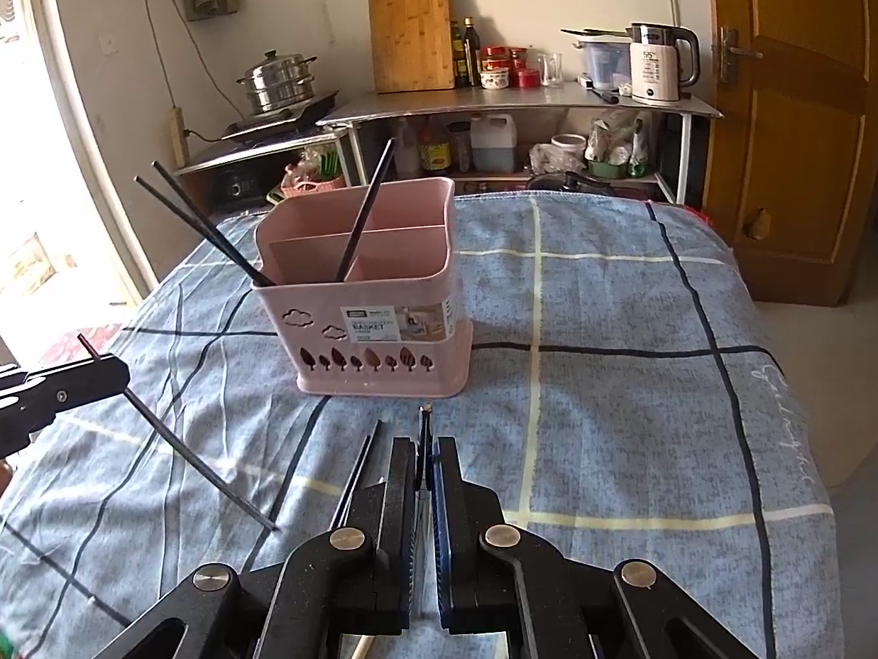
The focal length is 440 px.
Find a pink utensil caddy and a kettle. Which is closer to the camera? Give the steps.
Pink utensil caddy: at (391, 331), depth: about 30.8 cm
Kettle: at (655, 55), depth: about 84.2 cm
Compare the depths: 30.8 < 84.2
Answer: pink utensil caddy
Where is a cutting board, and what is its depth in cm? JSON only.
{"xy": [411, 36], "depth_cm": 129.2}
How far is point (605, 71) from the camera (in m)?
1.097
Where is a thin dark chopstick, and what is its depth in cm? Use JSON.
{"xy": [368, 199], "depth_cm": 23.8}
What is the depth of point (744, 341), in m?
0.307
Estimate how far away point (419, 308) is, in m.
0.289
